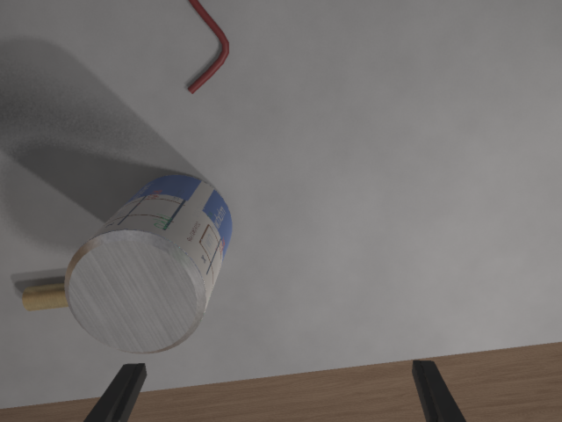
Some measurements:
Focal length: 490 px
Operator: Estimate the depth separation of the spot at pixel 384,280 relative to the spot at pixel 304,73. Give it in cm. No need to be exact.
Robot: 5 cm
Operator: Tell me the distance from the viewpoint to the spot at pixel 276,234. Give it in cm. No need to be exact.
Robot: 36 cm
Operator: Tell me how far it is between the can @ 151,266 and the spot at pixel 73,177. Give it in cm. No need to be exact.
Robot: 14 cm
